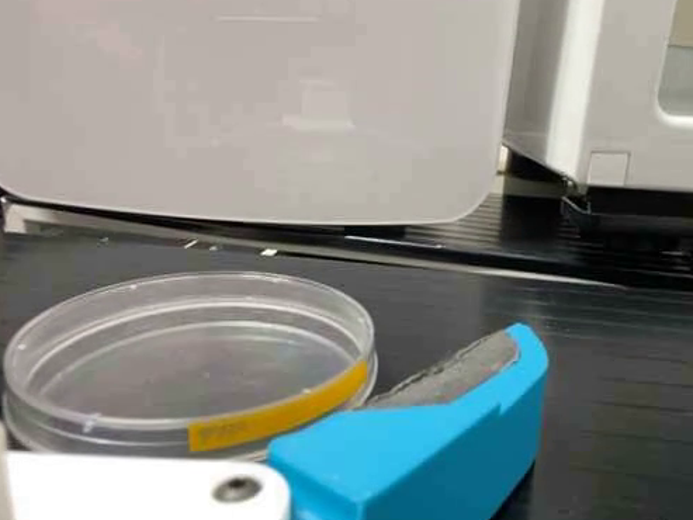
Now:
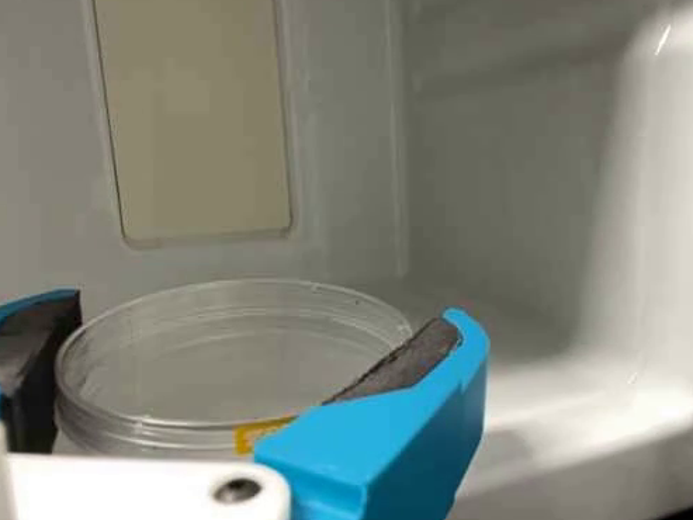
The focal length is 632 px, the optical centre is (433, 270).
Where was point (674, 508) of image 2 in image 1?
out of view
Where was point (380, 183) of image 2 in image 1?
out of view
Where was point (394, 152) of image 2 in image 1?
out of view
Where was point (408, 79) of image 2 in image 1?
out of view
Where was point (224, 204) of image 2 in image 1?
out of view
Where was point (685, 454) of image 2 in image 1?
out of view
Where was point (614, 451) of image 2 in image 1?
out of view
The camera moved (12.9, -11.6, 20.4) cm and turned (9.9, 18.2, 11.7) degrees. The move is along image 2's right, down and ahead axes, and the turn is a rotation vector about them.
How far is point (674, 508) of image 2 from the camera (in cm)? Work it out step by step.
Same point in image 1: out of view, so can't triangulate
Depth ≈ 22.5 cm
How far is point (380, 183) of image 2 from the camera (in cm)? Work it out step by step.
Same point in image 1: out of view, so can't triangulate
Depth ≈ 38.7 cm
